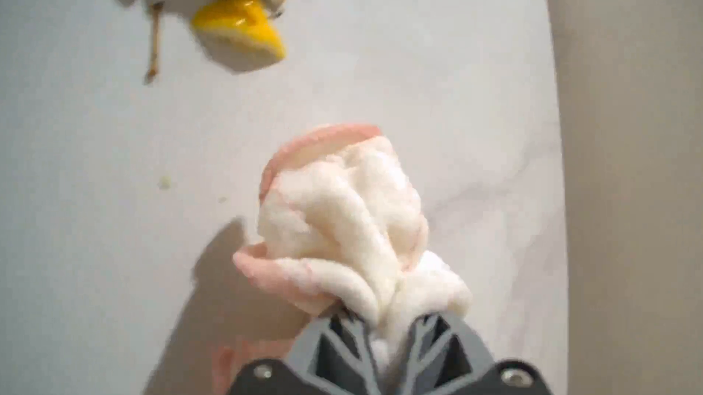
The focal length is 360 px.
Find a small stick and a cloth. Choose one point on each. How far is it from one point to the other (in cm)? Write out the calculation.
Small stick: at (156, 6), depth ≈ 11.2 cm
Cloth: at (343, 229), depth ≈ 9.8 cm
Offset in the image plane ≈ 10.3 cm
Depth offset = 11.2 - 9.8 = 1.4 cm
Distance = √(offset in the image plane² + depth offset²) = √(10.3² + 1.4²) = 10.4 cm
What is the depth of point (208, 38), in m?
0.13
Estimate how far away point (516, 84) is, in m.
0.47
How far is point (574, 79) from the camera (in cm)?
87.0
